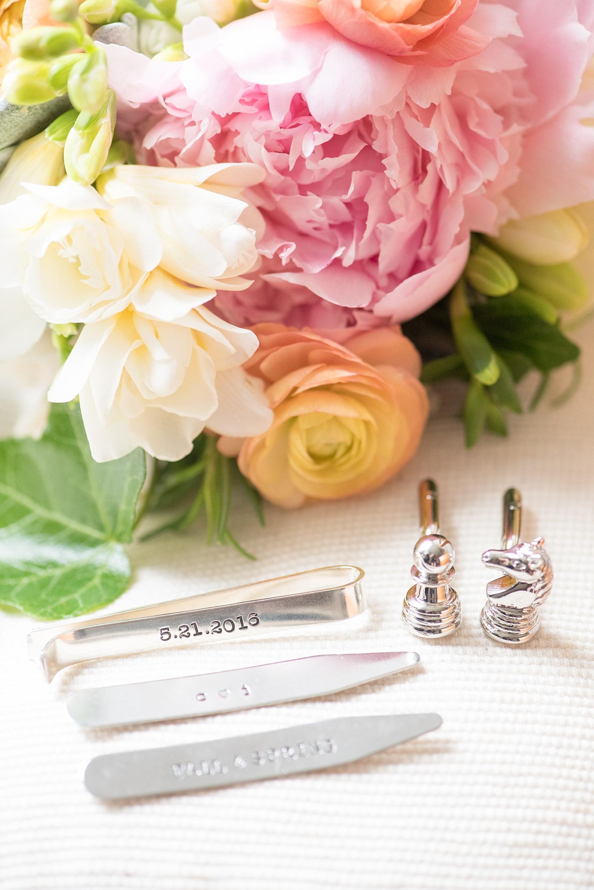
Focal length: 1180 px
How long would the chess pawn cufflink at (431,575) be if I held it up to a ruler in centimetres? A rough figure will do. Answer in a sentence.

That's around 3 centimeters.

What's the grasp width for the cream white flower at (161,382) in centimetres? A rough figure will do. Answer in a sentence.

My estimate is 4 centimeters.

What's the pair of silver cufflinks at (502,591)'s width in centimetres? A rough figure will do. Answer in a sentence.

It's about 3 centimeters across.

